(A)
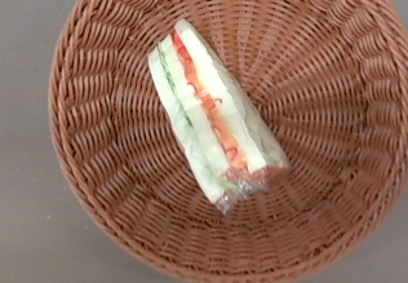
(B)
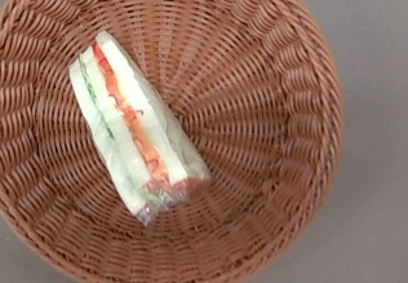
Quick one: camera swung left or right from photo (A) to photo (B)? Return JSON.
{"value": "right"}
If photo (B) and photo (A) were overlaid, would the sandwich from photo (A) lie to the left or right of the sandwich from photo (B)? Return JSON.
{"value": "right"}
